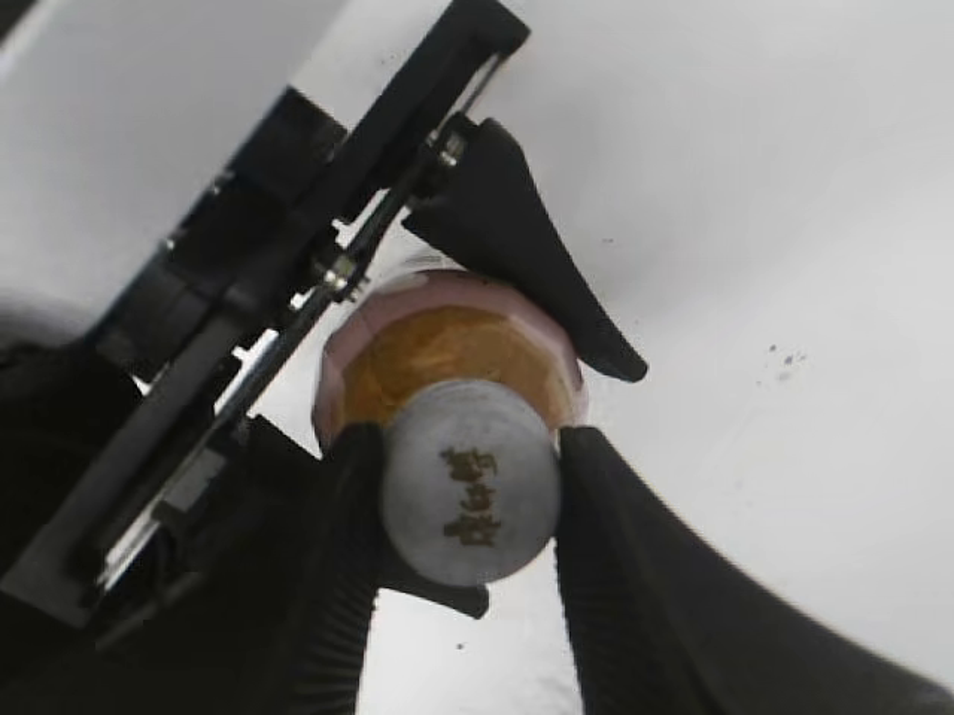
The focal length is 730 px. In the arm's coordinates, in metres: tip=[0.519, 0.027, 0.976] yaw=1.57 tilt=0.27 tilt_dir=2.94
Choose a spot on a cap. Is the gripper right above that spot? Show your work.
Cap: at (470, 480)
Where the gripper would land: (473, 483)
Error right in the image: about -0.002 m
Error up in the image: about 0.006 m
Image right, in the arm's axes = (cos(yaw), sin(yaw)) = (cos(1.57), sin(1.57)) = (0.001, 1.000)
Image up, in the arm's axes = (-sin(yaw), cos(yaw)) = (-1.000, 0.001)
Move = error right * image right + error up * image up = -0.002 * (0.001, 1.000) + 0.006 * (-1.000, 0.001) = (-0.006, -0.002) m
Target = tip + move = (0.519, 0.027) + (-0.006, -0.002) = (0.513, 0.025) m
Length of the move = sqrt((-0.006)^2 + (-0.002)^2) = 0.006 m
Lined up (within 0.02 m)? 0.006 < 0.02, so yes
